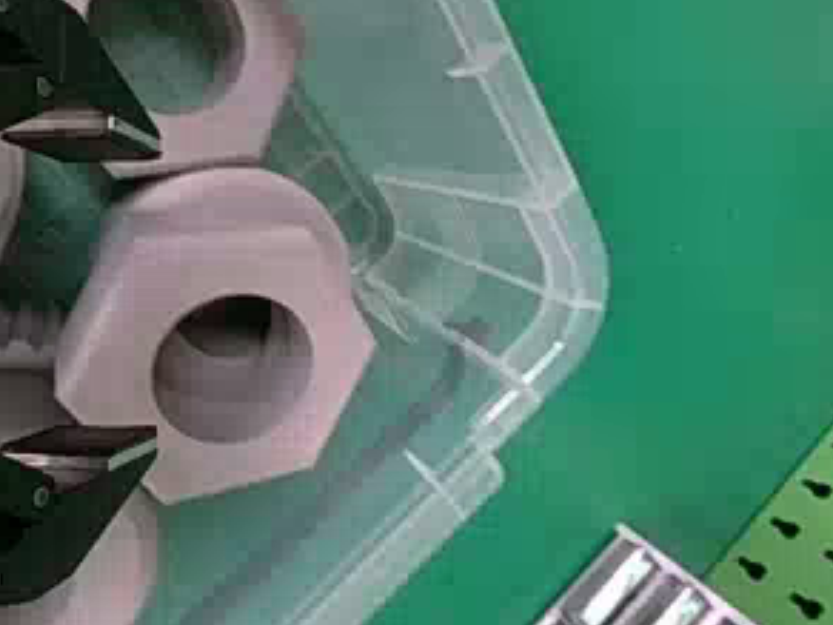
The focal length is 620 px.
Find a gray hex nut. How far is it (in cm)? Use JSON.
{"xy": [215, 346], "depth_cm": 23.8}
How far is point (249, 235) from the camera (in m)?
0.185
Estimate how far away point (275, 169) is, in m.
0.289
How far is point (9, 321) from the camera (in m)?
0.212
